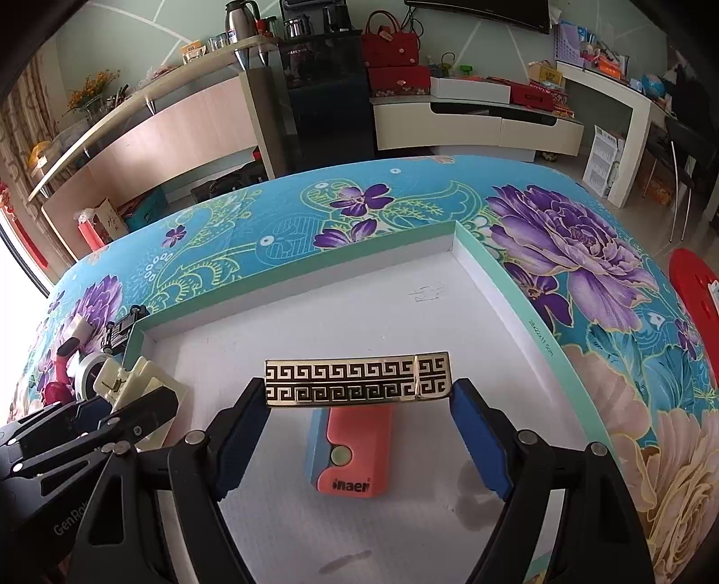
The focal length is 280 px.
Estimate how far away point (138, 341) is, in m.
0.183
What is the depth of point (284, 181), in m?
0.332
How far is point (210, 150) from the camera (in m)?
1.090
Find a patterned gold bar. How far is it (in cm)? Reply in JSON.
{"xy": [405, 378], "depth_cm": 11.0}
